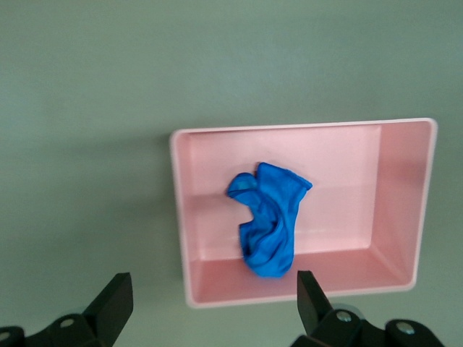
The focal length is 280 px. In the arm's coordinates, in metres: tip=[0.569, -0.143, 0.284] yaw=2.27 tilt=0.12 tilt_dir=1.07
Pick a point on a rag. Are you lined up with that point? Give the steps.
Rag: at (269, 225)
Where the gripper would land: (216, 172)
Offset right in the picture ~ 0.078 m
Offset up in the picture ~ -0.076 m
Picture right, in the arm's axes = (cos(yaw), sin(yaw)) = (cos(2.27), sin(2.27)) = (-0.644, 0.765)
Picture up, in the arm's axes = (-sin(yaw), cos(yaw)) = (-0.765, -0.644)
Move = offset right * picture right + offset up * picture up = 0.078 * (-0.644, 0.765) + (-0.076) * (-0.765, -0.644) = (0.008, 0.109) m
New position = tip + move = (0.569, -0.143) + (0.008, 0.109) = (0.577, -0.034) m
Length of the move = sqrt(0.008**2 + 0.109**2) = 0.109 m
Lined up (within 0.02 m)? 0.109 >= 0.02, so no
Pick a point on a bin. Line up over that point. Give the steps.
Bin: at (405, 188)
Where the gripper would land: (216, 172)
Offset right in the picture ~ 0.266 m
Offset up in the picture ~ -0.016 m
Picture right, in the arm's axes = (cos(yaw), sin(yaw)) = (cos(2.27), sin(2.27)) = (-0.644, 0.765)
Picture up, in the arm's axes = (-sin(yaw), cos(yaw)) = (-0.765, -0.644)
Move = offset right * picture right + offset up * picture up = 0.266 * (-0.644, 0.765) + (-0.016) * (-0.765, -0.644) = (-0.159, 0.214) m
New position = tip + move = (0.569, -0.143) + (-0.159, 0.214) = (0.410, 0.071) m
Length of the move = sqrt((-0.159)**2 + 0.214**2) = 0.267 m
Already lined up (within 0.02 m)? 0.267 >= 0.02, so no
